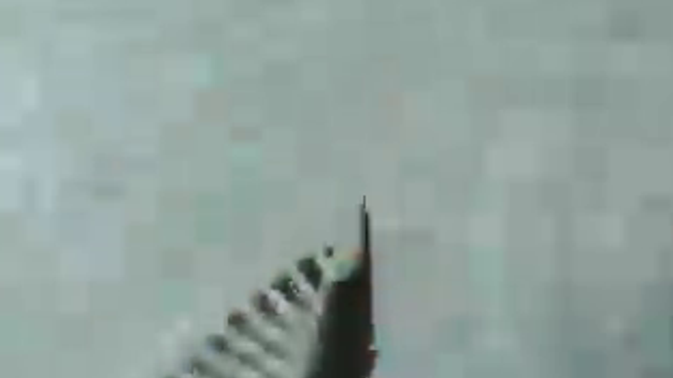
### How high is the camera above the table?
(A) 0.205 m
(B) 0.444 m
(A)

